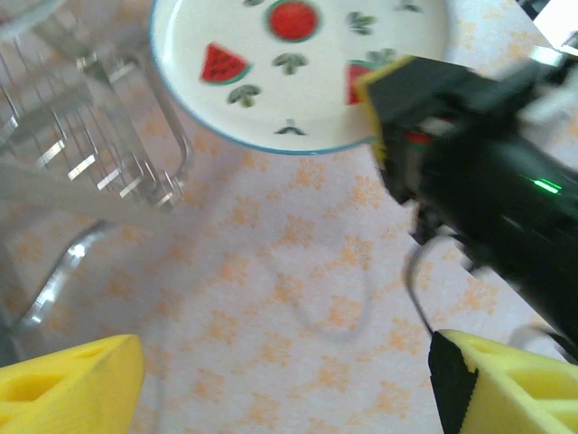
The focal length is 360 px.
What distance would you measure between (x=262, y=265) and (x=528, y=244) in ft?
1.47

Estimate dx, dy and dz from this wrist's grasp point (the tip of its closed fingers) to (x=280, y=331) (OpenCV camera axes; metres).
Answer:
(-0.008, 0.142, 0.459)

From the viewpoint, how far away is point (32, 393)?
74 mm

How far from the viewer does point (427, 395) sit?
0.51 metres

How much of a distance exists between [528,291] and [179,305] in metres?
0.52

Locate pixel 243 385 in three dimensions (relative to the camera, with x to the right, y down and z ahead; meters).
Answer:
(-0.064, 0.262, 0.553)

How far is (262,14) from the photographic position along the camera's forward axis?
254 millimetres

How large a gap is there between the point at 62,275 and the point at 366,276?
1.349ft

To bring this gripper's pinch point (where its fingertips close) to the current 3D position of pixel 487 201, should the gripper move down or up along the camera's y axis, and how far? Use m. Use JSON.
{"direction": "up", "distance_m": 0.042}

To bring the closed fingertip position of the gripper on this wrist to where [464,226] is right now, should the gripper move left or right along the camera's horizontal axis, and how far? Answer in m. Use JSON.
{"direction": "right", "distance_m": 0.085}

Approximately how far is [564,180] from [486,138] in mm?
36

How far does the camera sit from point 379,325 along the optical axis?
53.2 cm

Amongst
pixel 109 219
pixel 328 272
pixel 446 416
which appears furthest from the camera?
pixel 328 272

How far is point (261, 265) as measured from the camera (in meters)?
0.57

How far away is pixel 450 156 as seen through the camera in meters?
0.17

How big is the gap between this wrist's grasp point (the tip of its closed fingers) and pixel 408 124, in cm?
12.2

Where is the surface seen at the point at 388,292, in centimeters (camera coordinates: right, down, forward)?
(15.7, 11.2, 53.5)

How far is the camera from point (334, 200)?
1.838 ft

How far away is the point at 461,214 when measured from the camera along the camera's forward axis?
6.62 inches

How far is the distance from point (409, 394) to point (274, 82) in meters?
0.48

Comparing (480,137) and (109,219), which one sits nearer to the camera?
(480,137)

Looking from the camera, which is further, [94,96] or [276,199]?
[276,199]

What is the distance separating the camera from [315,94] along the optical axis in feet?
0.78

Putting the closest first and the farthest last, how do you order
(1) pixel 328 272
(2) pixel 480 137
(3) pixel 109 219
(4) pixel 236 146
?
(2) pixel 480 137
(3) pixel 109 219
(1) pixel 328 272
(4) pixel 236 146

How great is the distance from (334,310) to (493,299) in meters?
0.23

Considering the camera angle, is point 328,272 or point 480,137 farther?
point 328,272

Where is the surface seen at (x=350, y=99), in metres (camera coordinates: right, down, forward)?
(0.043, -0.078, 0.232)
